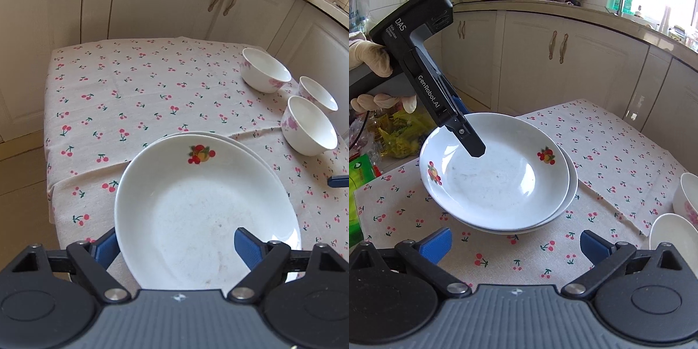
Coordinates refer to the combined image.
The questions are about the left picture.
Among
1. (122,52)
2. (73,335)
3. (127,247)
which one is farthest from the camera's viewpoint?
(122,52)

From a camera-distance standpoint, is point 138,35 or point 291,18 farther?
point 291,18

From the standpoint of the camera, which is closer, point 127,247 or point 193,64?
point 127,247

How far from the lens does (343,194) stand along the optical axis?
30.3 cm

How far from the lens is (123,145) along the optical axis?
250 millimetres

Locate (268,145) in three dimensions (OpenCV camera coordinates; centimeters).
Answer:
(14.3, -4.6, 30.8)

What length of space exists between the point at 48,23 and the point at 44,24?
1.3cm

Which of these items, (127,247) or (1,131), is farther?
(1,131)

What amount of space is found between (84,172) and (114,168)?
0.034m

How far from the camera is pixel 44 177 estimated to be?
2.470 ft

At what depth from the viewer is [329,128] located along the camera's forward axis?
305mm

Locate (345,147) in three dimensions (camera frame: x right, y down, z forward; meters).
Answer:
(0.397, -0.066, 0.383)

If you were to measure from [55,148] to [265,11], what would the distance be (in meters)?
0.928

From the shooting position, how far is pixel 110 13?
19.20 inches

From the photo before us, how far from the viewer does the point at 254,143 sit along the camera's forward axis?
0.987 ft

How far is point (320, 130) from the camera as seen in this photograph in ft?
1.049

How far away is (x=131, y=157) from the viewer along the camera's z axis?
243 millimetres

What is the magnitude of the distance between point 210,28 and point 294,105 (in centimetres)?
56.2

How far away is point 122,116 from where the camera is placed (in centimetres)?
27.2

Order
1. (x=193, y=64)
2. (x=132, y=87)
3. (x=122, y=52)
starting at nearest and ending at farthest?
(x=132, y=87) → (x=122, y=52) → (x=193, y=64)

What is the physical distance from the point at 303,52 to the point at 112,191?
968mm

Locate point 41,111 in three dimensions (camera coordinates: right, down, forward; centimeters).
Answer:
(-49.7, -23.7, 66.9)
